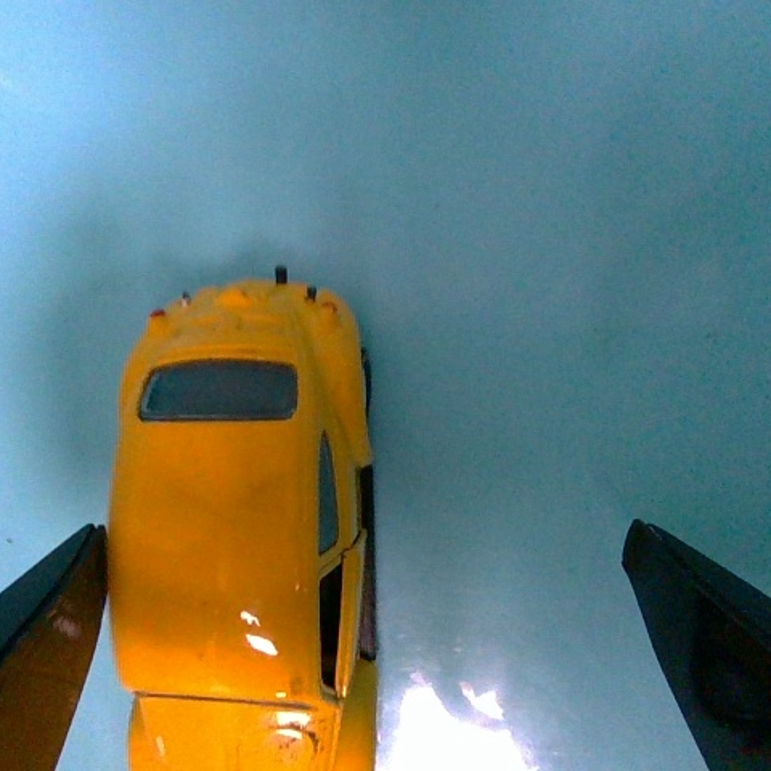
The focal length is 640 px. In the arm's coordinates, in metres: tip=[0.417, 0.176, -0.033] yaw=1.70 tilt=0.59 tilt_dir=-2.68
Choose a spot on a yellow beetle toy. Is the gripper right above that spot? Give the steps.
Yellow beetle toy: at (230, 546)
Going straight down, the gripper lands at: (357, 529)
Offset right in the image ≈ -0.015 m
Offset up in the image ≈ 0.000 m
Image right, in the arm's axes = (cos(yaw), sin(yaw)) = (cos(1.70), sin(1.70)) = (-0.129, 0.992)
Image up, in the arm's axes = (-sin(yaw), cos(yaw)) = (-0.992, -0.129)
Move = offset right × image right + offset up × image up = -0.015 × (-0.129, 0.992) + 0.000 × (-0.992, -0.129) = (0.002, -0.015) m
New position = tip + move = (0.417, 0.176) + (0.002, -0.015) = (0.419, 0.161) m
Distance to move = √(0.002² + (-0.015)²) = 0.015 m
Lined up (within 0.02 m)? 0.015 < 0.02, so yes
